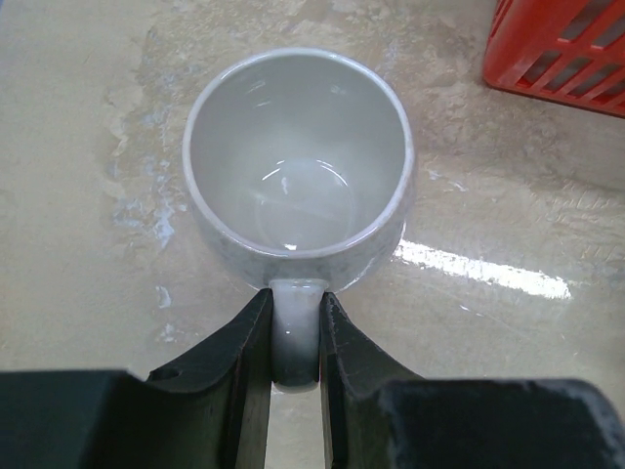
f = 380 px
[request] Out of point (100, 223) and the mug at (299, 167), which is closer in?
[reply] the mug at (299, 167)
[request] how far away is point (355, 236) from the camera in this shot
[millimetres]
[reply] about 120 mm
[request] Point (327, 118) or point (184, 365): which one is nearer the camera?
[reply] point (184, 365)
